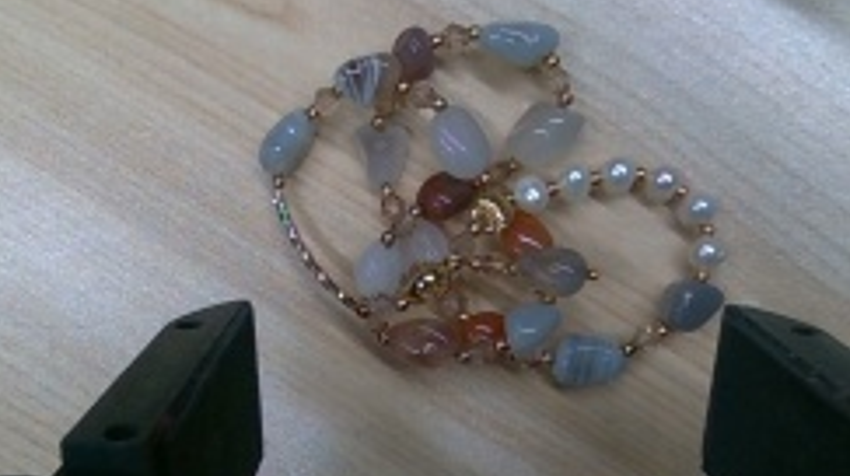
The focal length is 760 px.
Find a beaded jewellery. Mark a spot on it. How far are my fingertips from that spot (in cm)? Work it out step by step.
Where the fingertips would meet: at (482, 373), depth ≈ 11.2 cm
Beaded jewellery: at (463, 236), depth ≈ 11.6 cm
Ahead = object depth - fingertip depth = 11.6 - 11.2 = 0.4 cm
Right of the fingertips ≈ -0.3 cm
Down from the fingertips ≈ -2.1 cm
Distance = sqrt(ahead^2 + right^2 + down^2) = sqrt(0.4^2 + (-0.3)^2 + (-2.1)^2) = 2.2 cm
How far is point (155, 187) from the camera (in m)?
0.124
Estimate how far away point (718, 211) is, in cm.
11.7
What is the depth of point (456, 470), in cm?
12.4
